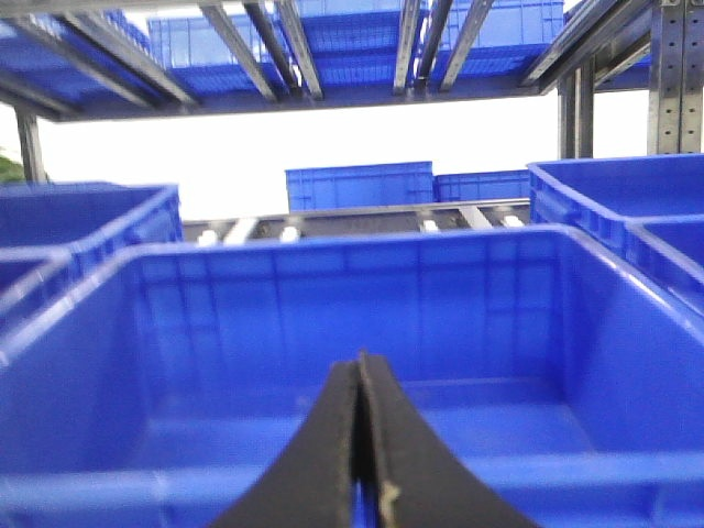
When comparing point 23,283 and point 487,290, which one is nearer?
point 23,283

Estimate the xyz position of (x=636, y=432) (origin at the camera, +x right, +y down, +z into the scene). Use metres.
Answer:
(0.193, 0.124, 0.375)

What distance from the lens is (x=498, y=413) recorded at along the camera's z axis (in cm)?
49.6

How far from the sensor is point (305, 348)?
0.53 metres

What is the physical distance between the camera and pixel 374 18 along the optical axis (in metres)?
1.40

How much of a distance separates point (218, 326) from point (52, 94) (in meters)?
1.69

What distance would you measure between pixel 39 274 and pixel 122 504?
0.31 m

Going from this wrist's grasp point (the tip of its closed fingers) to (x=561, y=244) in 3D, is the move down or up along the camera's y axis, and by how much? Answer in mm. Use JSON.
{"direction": "up", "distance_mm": 39}

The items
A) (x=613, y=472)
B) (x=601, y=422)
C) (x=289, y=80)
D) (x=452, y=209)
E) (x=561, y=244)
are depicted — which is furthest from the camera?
(x=289, y=80)

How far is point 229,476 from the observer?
0.732ft

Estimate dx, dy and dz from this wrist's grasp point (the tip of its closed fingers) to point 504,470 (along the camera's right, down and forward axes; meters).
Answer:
(0.059, 0.055, 0.100)

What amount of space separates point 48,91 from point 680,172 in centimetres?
185.1

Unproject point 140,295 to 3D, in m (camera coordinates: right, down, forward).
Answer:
(-0.203, 0.040, 0.511)

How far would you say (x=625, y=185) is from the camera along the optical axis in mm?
800

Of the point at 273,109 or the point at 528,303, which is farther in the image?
the point at 273,109

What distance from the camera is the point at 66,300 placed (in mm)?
413

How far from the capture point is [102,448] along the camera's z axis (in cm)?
42.9

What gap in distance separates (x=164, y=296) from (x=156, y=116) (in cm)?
163.9

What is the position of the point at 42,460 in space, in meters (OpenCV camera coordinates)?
(-0.205, 0.136, 0.355)

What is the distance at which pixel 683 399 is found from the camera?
12.55 inches

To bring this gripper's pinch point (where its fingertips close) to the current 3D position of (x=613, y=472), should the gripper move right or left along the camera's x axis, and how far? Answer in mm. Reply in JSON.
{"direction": "right", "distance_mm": 100}

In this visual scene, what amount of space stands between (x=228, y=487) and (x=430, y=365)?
344mm

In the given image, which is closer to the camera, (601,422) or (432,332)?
(601,422)

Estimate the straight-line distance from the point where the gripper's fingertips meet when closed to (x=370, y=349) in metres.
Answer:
0.42

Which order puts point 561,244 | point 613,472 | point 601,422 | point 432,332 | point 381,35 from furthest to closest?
point 381,35, point 432,332, point 561,244, point 601,422, point 613,472

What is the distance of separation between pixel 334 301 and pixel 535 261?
7.56 inches

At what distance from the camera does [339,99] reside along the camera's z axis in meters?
1.97
